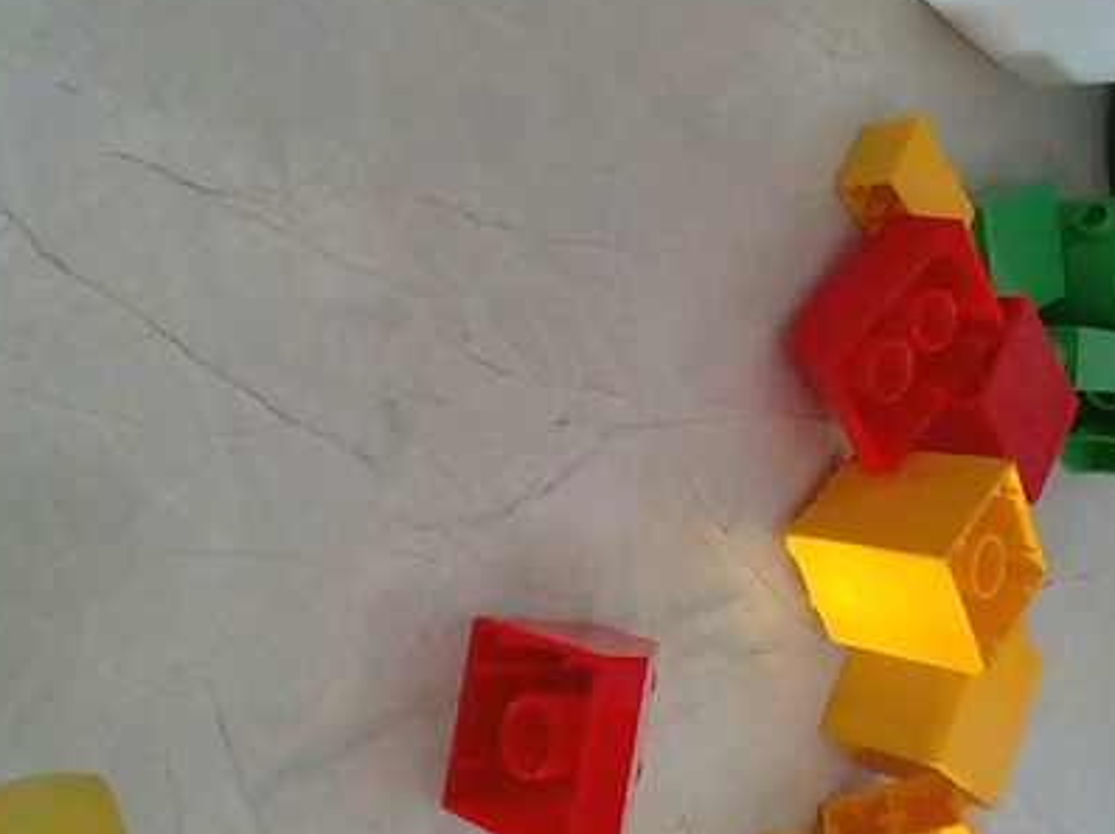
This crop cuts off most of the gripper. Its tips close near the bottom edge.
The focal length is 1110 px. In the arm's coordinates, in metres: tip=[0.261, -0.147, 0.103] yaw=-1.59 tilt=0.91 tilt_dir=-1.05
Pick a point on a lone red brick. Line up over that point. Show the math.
Lone red brick: pixel (546, 739)
Where the gripper would land: (209, 658)
Offset right in the picture: about 0.043 m
Offset up in the picture: about -0.018 m
Picture right, in the arm's axes = (cos(yaw), sin(yaw)) = (cos(-1.59), sin(-1.59)) = (-0.019, -1.000)
Picture up, in the arm's axes = (-sin(yaw), cos(yaw)) = (1.000, -0.019)
Move = offset right * picture right + offset up * picture up = 0.043 * (-0.019, -1.000) + (-0.018) * (1.000, -0.019) = (-0.019, -0.043) m
New position = tip + move = (0.261, -0.147) + (-0.019, -0.043) = (0.242, -0.190) m
Distance to move = sqrt((-0.019)^2 + (-0.043)^2) = 0.047 m
Already lined up (within 0.02 m)? 0.047 >= 0.02, so no
